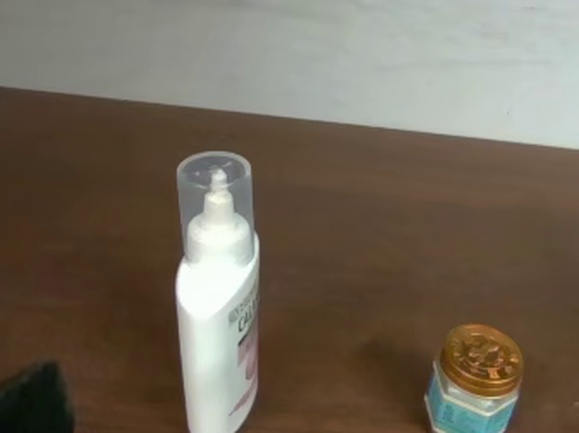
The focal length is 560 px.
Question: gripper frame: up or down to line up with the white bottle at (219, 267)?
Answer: Down

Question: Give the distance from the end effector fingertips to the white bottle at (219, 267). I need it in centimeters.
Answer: 14 cm

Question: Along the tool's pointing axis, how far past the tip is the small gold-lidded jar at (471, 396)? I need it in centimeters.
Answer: 12 cm

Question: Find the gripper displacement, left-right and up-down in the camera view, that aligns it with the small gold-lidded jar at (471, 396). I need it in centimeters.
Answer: Right 6 cm / down 13 cm

